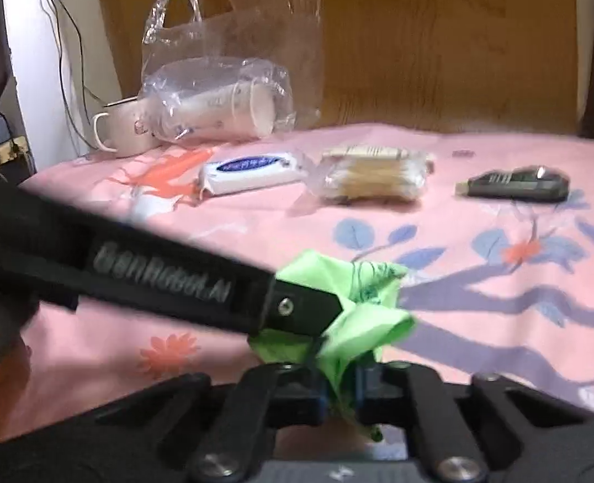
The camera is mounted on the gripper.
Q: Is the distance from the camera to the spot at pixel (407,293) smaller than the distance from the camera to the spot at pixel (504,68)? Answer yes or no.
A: yes
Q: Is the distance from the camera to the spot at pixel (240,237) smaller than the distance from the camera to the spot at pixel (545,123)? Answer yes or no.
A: yes
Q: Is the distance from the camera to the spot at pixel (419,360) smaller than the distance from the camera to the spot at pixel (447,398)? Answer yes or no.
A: no
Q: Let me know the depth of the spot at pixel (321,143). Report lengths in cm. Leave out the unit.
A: 47.0
